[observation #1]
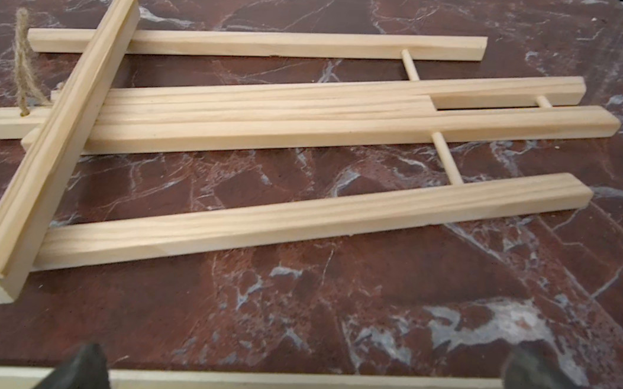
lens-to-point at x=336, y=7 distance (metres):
0.342
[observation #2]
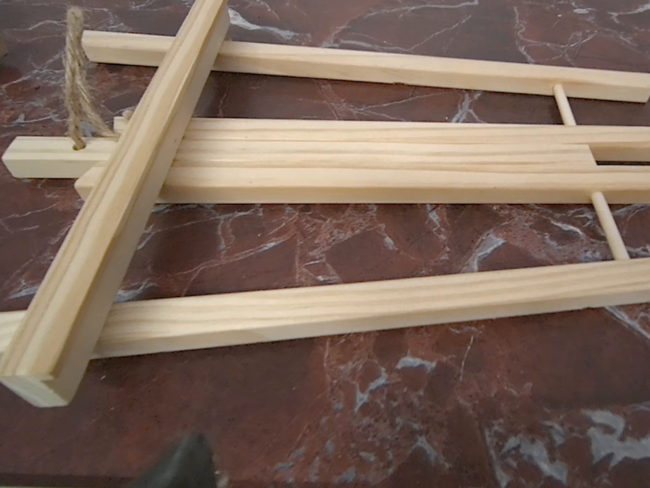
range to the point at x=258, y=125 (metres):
0.241
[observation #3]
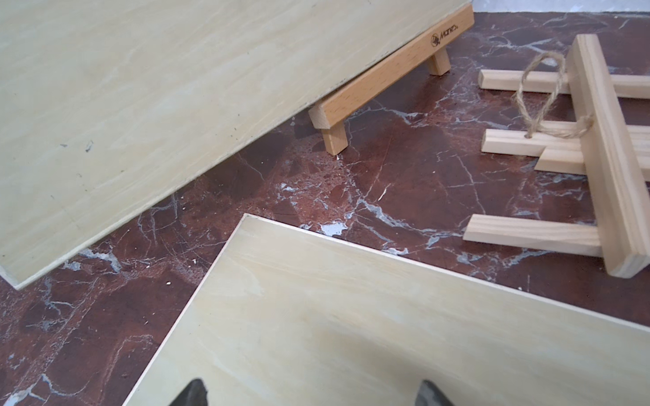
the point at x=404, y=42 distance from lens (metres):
0.279
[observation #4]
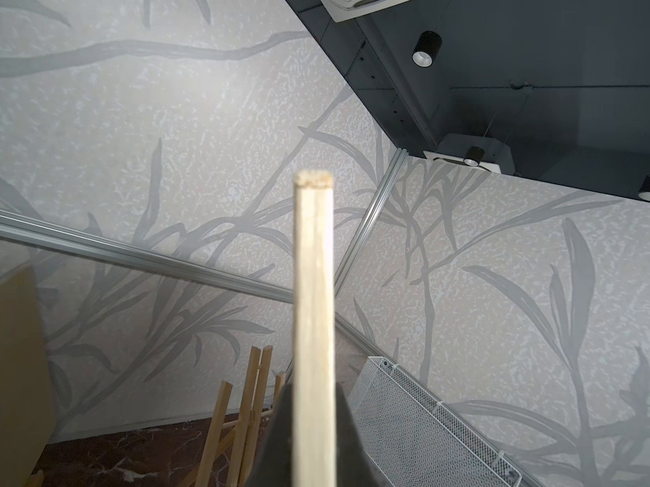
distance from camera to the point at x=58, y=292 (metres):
0.472
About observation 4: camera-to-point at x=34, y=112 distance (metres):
0.378
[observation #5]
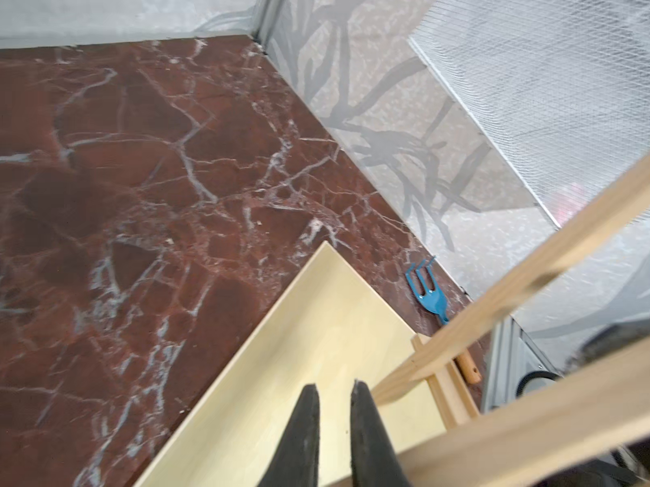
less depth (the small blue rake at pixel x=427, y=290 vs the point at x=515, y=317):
small blue rake at pixel x=427, y=290
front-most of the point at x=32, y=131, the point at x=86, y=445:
point at x=86, y=445
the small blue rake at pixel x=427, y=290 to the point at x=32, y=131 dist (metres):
0.525
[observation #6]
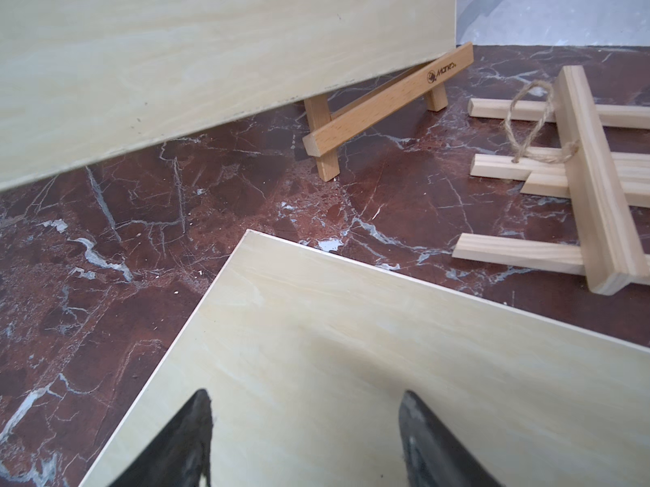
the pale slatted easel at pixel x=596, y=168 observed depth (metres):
0.204
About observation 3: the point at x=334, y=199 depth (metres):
0.266
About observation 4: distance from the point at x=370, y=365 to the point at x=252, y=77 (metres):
0.713
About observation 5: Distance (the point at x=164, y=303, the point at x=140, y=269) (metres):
0.038
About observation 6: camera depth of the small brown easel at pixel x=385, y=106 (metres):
0.261
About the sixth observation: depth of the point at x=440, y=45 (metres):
0.276
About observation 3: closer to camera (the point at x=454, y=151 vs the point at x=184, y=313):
point at x=184, y=313
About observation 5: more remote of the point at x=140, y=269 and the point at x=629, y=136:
point at x=629, y=136
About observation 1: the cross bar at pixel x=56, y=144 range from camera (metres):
0.186
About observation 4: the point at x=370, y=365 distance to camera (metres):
0.747
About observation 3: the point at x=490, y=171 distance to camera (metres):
0.260
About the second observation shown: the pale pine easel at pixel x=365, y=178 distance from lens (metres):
0.216
